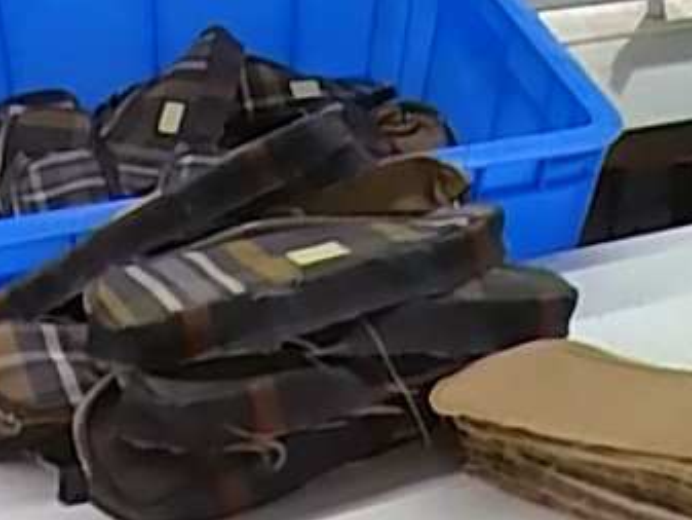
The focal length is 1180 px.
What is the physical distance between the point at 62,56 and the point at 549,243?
441mm

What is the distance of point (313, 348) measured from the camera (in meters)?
0.464

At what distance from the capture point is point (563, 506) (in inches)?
17.48

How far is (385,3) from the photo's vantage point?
0.908 meters

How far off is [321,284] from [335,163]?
0.101 m

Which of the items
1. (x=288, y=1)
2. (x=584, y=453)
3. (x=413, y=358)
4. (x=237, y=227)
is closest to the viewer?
(x=584, y=453)

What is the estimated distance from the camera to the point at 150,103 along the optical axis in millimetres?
843

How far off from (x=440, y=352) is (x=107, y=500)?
0.142 metres

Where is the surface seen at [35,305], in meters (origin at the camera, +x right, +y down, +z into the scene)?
(-0.139, 0.020, 0.535)

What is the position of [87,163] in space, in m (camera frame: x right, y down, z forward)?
(-0.166, -0.062, 0.764)

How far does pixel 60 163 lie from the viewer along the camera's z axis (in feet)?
2.508

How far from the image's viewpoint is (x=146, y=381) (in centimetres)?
45.0

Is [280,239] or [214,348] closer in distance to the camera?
[214,348]

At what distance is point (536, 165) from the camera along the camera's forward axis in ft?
2.150

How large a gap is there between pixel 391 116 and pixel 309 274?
39.3cm

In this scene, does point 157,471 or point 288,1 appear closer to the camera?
point 157,471

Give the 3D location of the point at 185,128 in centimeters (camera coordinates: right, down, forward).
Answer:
(-11.3, -9.3, 83.9)

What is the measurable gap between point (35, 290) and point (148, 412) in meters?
0.123

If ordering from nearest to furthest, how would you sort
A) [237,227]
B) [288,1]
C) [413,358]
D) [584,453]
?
1. [584,453]
2. [413,358]
3. [237,227]
4. [288,1]

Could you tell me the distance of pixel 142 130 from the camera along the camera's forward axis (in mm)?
845

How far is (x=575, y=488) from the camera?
43.6cm

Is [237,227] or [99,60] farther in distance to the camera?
[99,60]

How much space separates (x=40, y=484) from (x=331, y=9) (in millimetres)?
541
